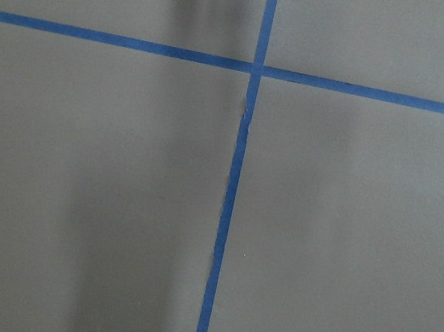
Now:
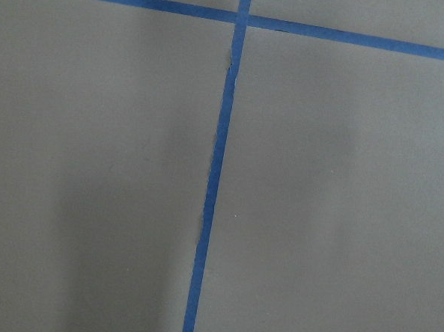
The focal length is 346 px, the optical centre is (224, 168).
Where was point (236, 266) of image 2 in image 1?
[244, 303]
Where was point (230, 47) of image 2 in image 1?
[245, 95]
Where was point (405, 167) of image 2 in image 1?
[406, 214]
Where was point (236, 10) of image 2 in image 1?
[252, 61]
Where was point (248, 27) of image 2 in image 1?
[262, 77]
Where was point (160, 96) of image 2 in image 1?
[177, 138]
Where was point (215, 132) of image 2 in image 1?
[228, 174]
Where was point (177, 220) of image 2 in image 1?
[188, 257]
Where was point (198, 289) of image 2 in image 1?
[207, 324]
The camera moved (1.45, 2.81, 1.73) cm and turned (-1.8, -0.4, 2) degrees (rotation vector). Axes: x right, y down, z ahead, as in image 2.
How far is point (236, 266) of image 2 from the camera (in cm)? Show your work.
Match in image 1: (244, 303)
Lens distortion: small
With the camera's turn undone = (244, 303) rotated by (1.8, 0.4, -2) degrees = (251, 290)
Disparity in y = 290 - 266 = 24 px
Pixels from centre = 290 - 168 = 122 px
Depth = (focal length * move down - pixels from centre * move ahead) / disparity = (346 * 2.81 - 122 * 1.73) / 24 = (972.26 - 211.06) / 24 = 761.2 / 24 = 31.7 cm
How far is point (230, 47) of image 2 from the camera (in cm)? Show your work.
Match in image 1: (245, 95)
Lens distortion: small
With the camera's turn undone = (245, 95) rotated by (1.8, 0.4, -2) degrees = (245, 83)
Disparity in y = 83 - 47 = 36 px
Pixels from centre = 83 - 168 = -85 px
Depth = (focal length * move down - pixels from centre * move ahead) / disparity = (346 * 2.81 - (-85) * 1.73) / 36 = (972.26 - (-147.05)) / 36 = 1119.31 / 36 = 31.1 cm
